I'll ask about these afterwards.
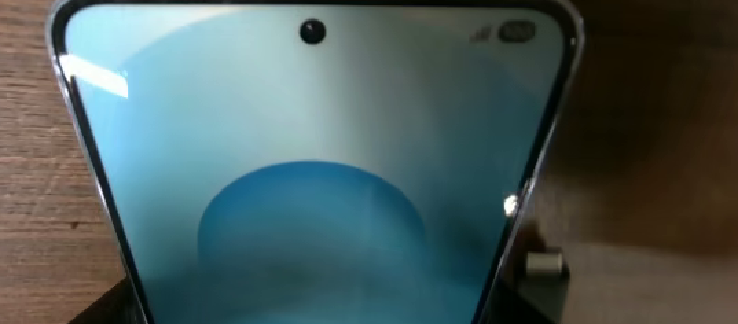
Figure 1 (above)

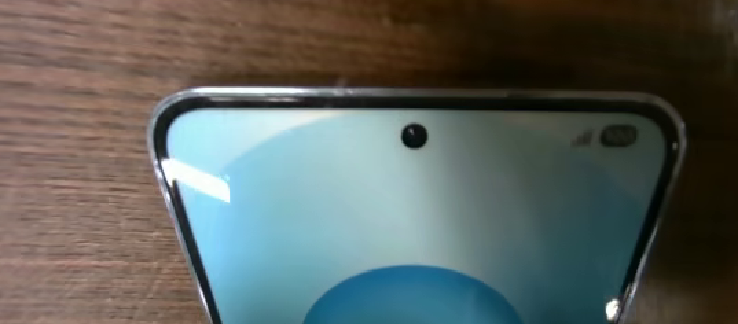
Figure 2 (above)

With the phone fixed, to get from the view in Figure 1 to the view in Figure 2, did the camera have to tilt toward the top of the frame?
yes

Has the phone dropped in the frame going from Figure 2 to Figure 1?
no

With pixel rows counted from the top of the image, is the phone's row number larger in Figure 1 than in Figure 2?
no

